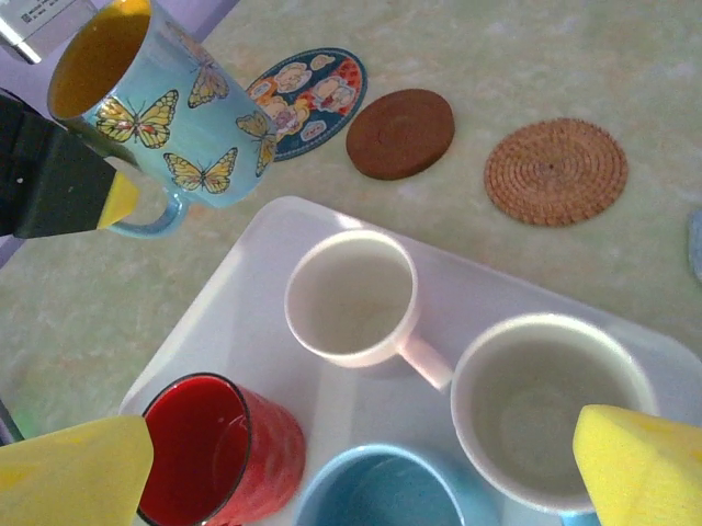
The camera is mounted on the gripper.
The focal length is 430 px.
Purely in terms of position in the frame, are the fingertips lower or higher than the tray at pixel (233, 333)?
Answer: lower
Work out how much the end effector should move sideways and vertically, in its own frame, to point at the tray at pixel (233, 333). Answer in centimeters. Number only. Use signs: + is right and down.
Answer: -11.1, 14.7
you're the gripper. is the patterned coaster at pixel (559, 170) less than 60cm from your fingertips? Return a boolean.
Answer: true
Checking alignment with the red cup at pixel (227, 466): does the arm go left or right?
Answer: left
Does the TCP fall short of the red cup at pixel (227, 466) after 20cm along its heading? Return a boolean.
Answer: false
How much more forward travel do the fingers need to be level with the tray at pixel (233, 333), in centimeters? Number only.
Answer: 25.5
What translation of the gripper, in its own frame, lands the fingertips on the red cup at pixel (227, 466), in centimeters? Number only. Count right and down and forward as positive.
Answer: -9.8, 20.2, 15.9
